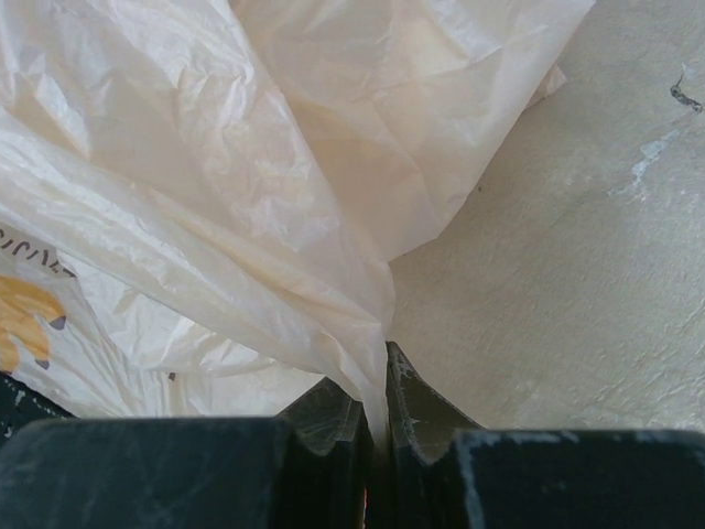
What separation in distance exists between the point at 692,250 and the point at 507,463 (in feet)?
0.560

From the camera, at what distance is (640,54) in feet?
0.532

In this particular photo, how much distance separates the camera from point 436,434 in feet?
0.248

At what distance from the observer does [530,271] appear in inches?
7.29

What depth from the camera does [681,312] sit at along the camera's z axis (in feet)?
0.536

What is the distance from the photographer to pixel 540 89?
0.568 feet

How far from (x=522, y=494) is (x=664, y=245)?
0.170m

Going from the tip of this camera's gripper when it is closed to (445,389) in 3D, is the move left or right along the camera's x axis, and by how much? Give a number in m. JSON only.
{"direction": "right", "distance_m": 0.033}

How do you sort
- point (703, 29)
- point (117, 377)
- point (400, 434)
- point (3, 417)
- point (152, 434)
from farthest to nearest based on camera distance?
point (3, 417)
point (117, 377)
point (703, 29)
point (400, 434)
point (152, 434)

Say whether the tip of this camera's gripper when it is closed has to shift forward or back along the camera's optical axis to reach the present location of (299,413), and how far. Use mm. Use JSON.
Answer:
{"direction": "back", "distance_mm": 61}

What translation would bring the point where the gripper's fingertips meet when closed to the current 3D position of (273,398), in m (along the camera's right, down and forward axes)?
(-0.046, 0.039, 0.093)

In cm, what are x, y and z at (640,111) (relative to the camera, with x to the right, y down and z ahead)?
(10.3, -5.4, 16.4)

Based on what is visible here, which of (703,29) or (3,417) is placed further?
(3,417)

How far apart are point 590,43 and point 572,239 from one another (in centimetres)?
7.1

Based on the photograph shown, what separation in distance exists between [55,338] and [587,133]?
31.1 cm

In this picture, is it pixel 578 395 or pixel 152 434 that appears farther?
pixel 578 395

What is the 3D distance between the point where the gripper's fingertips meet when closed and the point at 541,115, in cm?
11.1

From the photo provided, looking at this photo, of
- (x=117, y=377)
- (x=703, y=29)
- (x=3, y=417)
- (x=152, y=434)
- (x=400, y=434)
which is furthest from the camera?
(x=3, y=417)

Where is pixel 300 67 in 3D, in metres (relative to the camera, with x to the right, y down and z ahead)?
(-0.017, -0.066, 0.161)

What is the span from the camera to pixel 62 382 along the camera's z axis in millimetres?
304

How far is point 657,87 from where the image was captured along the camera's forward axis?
161 millimetres

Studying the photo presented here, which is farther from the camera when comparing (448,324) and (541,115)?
(448,324)

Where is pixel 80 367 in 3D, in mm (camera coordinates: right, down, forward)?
(-164, 62, 296)

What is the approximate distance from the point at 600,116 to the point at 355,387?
0.138 metres

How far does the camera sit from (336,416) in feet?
0.278

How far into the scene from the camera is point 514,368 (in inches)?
7.53

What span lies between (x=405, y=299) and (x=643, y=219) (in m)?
0.097
